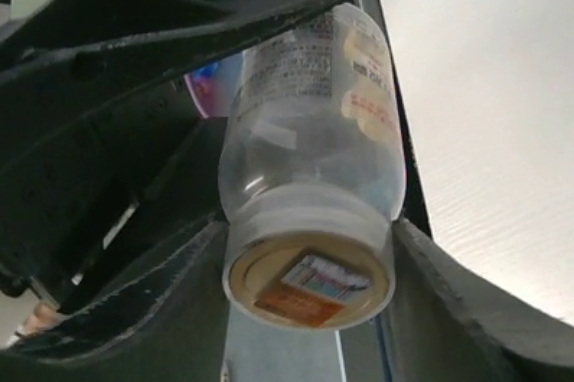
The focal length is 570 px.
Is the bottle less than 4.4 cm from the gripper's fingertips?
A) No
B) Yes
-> B
